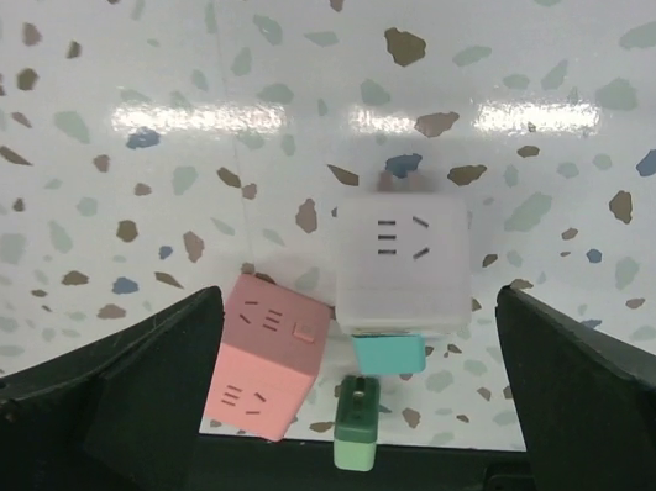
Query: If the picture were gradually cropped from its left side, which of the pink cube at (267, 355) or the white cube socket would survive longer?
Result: the white cube socket
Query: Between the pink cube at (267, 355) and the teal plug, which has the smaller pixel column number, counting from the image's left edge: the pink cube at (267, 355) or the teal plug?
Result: the pink cube
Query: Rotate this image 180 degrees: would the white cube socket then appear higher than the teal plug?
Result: no
